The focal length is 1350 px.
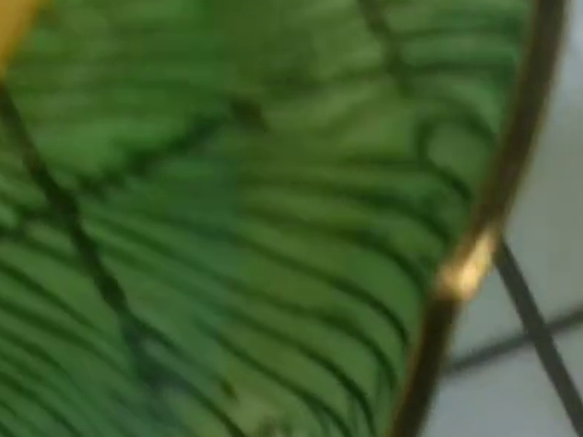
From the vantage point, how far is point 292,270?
16.3 cm

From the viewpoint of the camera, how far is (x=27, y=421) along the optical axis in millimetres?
182

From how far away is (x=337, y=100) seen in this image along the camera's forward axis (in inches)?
6.23

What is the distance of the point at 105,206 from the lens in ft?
0.563

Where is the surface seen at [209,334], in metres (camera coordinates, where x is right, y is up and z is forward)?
(-0.010, -0.015, 0.171)

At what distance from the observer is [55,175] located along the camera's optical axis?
17.3cm

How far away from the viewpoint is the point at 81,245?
17.4cm

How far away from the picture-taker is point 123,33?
0.165 metres

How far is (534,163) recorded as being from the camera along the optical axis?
0.153 m

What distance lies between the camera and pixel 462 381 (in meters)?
0.162
